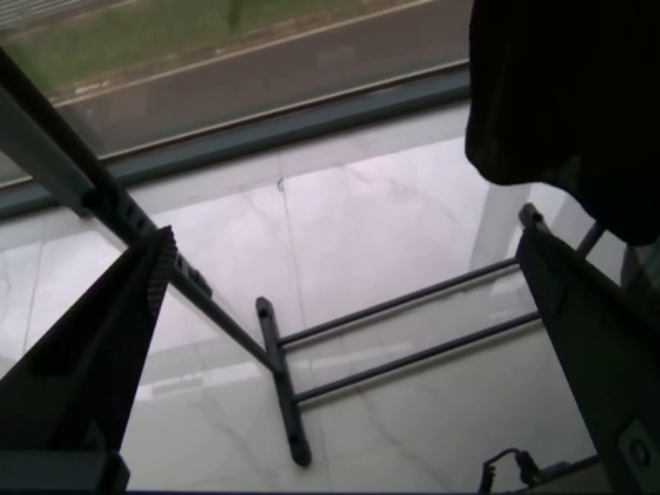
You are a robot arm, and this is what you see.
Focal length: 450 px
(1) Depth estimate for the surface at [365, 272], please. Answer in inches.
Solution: 46.0 in
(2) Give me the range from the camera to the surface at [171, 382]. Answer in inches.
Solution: 42.6 in
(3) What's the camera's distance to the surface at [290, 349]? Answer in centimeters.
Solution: 109.3 cm
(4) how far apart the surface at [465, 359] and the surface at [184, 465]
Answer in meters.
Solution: 0.680 m
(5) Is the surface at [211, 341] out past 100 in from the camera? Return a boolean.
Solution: False
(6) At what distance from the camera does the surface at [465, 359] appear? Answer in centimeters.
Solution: 104.0 cm
